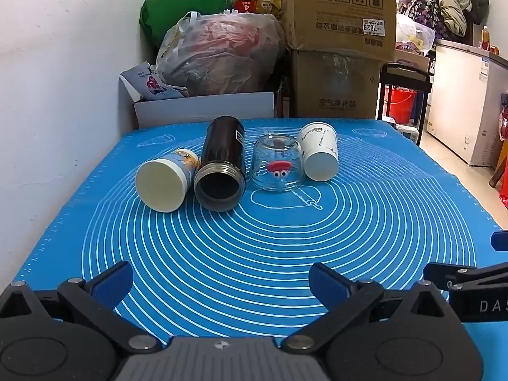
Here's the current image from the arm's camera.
<question>If this photo were flipped vertically, top to bottom, would the white paper cup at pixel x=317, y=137 be on the right or left side of the black flask?</question>
<answer>right</answer>
<question>Passing an item from the spot of the black flask to the spot of the white paper cup, which image direction does it move: left or right?</question>
<answer>right</answer>
